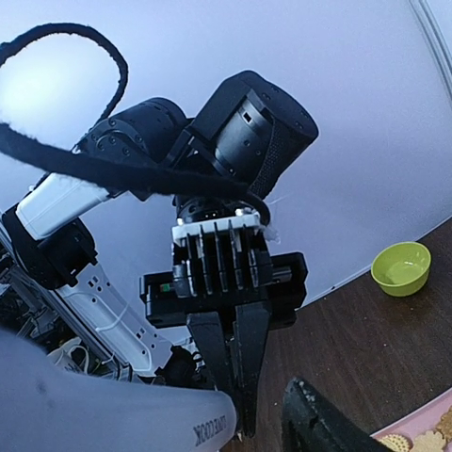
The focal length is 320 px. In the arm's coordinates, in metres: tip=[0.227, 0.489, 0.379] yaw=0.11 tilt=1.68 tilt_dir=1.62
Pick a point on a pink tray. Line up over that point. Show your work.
Pink tray: pixel (425, 418)
Where the gripper would land: below the picture
Gap right in the picture ≈ 0.140 m
Gap up in the picture ≈ 0.114 m
Picture right, in the arm's axes = (cos(yaw), sin(yaw)) = (cos(0.11), sin(0.11)) = (0.994, 0.110)
Picture up, in the arm's axes = (-sin(yaw), cos(yaw)) = (-0.110, 0.994)
Move = gap right × picture right + gap up × picture up = 0.140 × (0.994, 0.110) + 0.114 × (-0.110, 0.994) = (0.127, 0.129) m
Target = tip + move = (0.227, 0.489) + (0.127, 0.129) = (0.354, 0.618) m
Distance to move = √(0.127² + 0.129²) = 0.181 m
Lined up already (within 0.02 m)? 0.181 ≥ 0.02, so no
